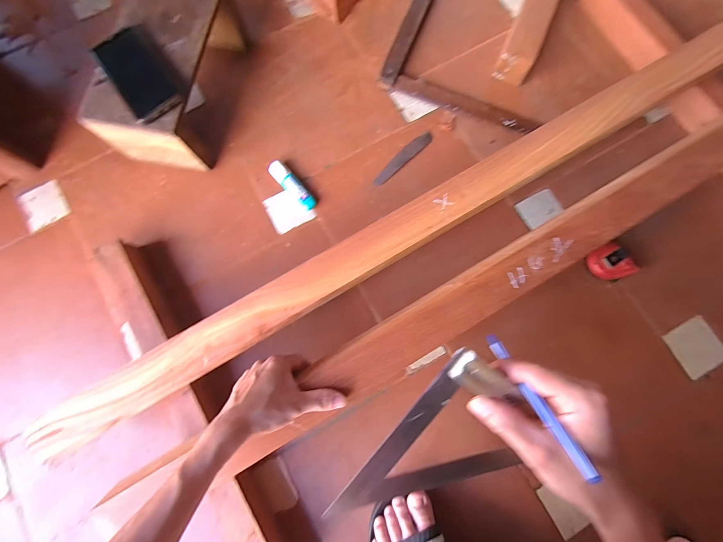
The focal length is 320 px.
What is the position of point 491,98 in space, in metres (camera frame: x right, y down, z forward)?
(0.246, -0.328, 0.602)

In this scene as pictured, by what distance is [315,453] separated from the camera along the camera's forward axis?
487mm

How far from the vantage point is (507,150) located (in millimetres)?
451

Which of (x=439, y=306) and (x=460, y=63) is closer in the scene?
(x=439, y=306)

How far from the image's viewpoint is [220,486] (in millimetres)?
424

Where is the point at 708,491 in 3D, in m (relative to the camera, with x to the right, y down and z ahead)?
(0.515, 0.327, 0.469)

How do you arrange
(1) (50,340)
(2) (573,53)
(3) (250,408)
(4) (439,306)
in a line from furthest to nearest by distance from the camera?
(2) (573,53) → (1) (50,340) → (4) (439,306) → (3) (250,408)

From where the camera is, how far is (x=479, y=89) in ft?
1.970

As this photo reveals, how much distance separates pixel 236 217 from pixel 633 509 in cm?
59.0

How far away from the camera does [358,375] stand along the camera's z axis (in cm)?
39.5

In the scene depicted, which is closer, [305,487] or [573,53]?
[305,487]

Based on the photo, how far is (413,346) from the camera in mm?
409

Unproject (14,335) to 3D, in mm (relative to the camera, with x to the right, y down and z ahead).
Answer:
(-573, 106, 523)

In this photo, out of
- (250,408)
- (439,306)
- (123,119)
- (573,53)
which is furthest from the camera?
(573,53)

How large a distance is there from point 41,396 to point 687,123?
1172 mm

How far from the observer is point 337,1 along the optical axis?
1.885 ft

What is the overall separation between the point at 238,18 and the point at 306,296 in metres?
0.531

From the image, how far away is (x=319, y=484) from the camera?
1.572 ft

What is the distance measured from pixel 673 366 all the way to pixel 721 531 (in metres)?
0.233

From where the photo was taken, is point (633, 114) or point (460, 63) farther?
point (460, 63)

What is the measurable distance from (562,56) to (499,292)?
1.673ft

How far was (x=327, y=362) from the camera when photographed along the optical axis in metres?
0.400

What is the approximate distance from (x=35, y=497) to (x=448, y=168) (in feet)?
2.699
